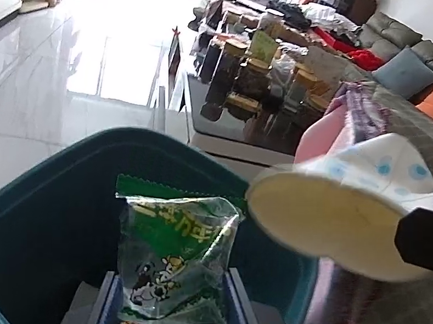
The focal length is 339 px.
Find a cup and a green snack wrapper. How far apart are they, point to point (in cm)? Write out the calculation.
Cup: pixel (337, 214), depth ~ 10.7 cm
Green snack wrapper: pixel (173, 258), depth ~ 12.6 cm
Difference in the image plane ~ 6.0 cm
Depth difference = 12.6 - 10.7 = 1.9 cm
Straight-line distance = sqrt(difference in the image plane**2 + depth difference**2) = sqrt(6.0**2 + 1.9**2) = 6.3 cm
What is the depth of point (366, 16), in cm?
264.9
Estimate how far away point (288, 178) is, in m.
0.108
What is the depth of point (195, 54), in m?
1.252
